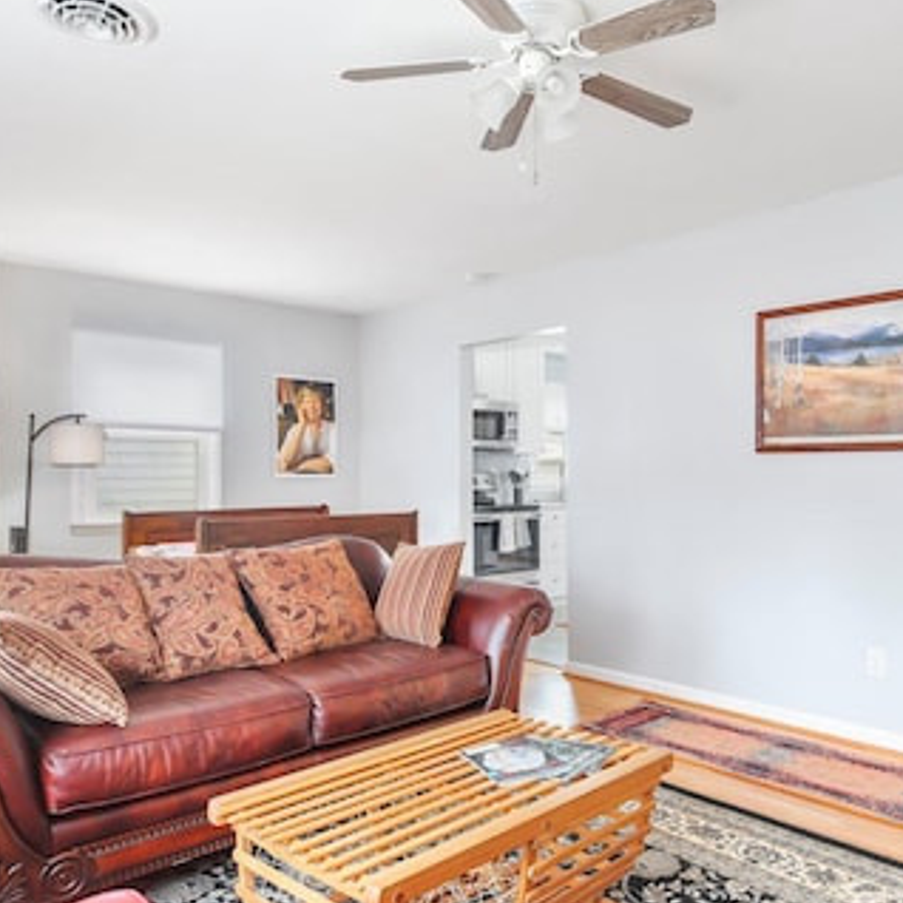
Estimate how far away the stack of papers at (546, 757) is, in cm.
201.7
